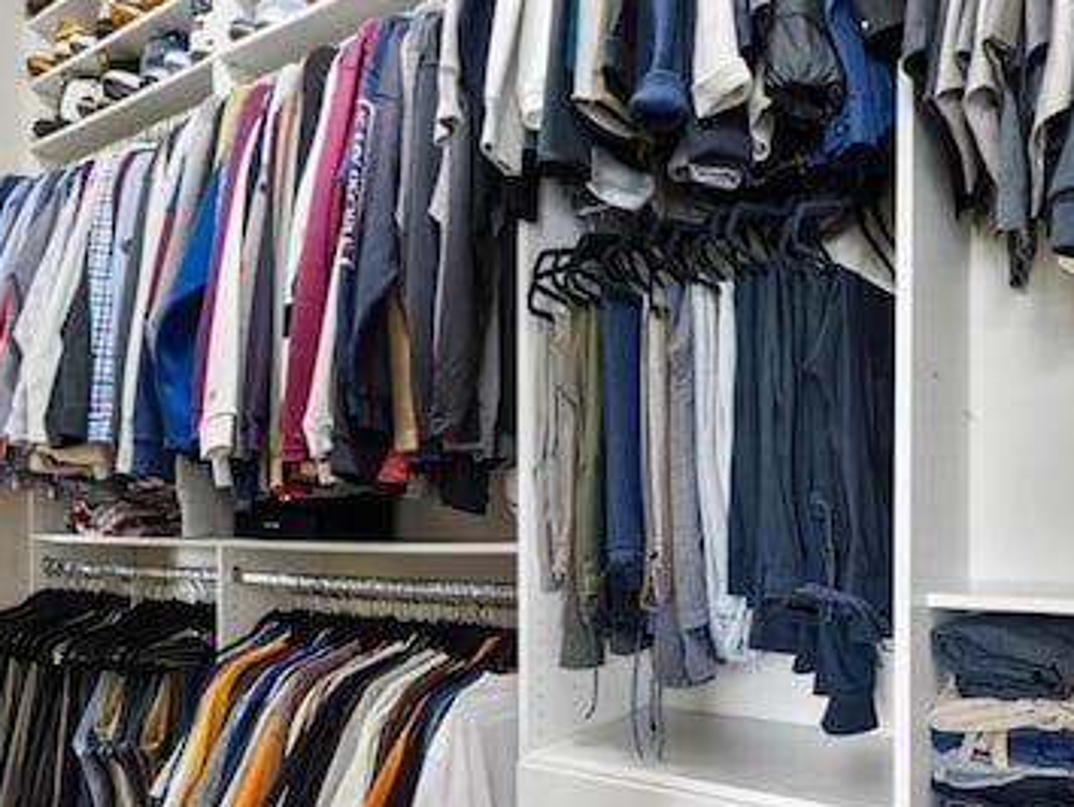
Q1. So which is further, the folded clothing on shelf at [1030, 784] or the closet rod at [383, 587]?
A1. The closet rod.

